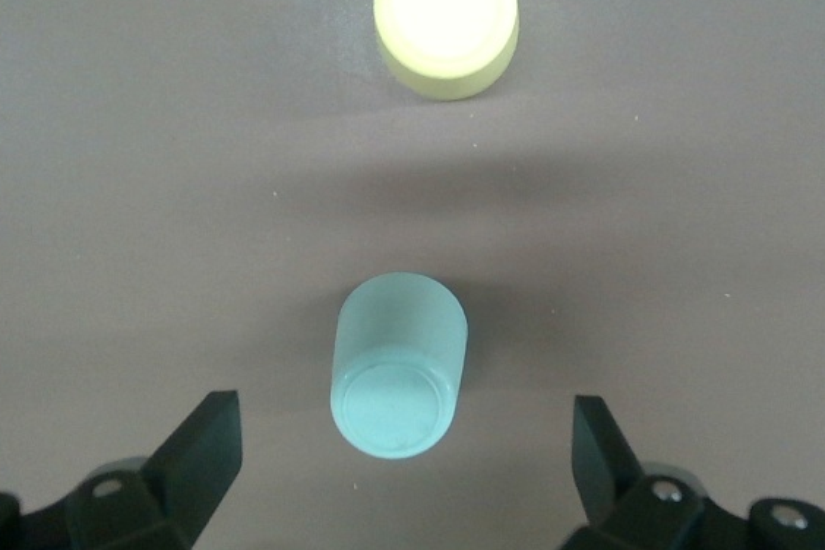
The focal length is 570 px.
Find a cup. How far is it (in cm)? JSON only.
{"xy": [398, 362], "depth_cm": 25.0}
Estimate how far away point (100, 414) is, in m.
0.341
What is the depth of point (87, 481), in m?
0.106
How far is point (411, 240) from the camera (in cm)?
32.0
